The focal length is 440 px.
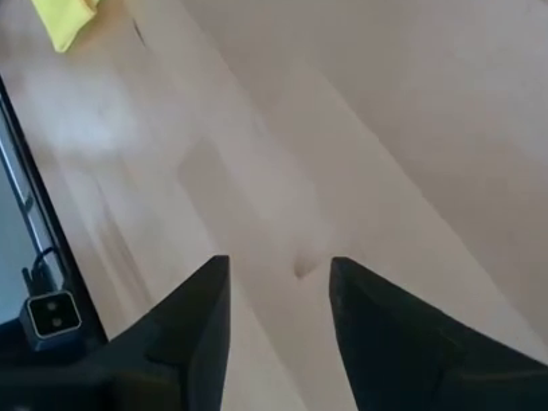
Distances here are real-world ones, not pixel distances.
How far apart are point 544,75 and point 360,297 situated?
0.539ft

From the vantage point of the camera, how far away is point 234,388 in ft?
1.043

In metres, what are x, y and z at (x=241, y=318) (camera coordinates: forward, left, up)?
(0.311, 0.024, -0.081)

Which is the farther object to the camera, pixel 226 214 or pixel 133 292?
pixel 133 292

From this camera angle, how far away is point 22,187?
52.5 centimetres

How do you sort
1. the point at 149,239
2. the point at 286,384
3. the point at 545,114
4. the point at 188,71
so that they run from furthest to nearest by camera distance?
the point at 149,239
the point at 188,71
the point at 286,384
the point at 545,114

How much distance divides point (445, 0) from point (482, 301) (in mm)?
147

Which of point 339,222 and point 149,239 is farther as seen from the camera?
point 149,239

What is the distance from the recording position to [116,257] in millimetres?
406

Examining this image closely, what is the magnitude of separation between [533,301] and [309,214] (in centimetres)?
12.4

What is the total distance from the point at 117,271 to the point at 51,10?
0.897ft

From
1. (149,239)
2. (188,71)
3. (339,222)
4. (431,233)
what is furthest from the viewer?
(149,239)

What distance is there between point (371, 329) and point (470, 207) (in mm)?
154

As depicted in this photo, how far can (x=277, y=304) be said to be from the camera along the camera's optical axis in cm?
29.0

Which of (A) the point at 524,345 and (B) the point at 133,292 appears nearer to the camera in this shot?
(A) the point at 524,345

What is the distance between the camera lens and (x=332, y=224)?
0.262 metres

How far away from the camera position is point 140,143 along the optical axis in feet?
1.230

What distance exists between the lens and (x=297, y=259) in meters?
0.279

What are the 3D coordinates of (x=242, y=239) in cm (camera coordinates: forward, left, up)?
(30.6, 2.2, -2.4)

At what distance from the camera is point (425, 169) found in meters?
0.227

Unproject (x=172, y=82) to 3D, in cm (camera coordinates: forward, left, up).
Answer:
(34.5, 8.1, 9.8)

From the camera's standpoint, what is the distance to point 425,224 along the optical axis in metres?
0.229

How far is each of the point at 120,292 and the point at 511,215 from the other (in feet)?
1.090
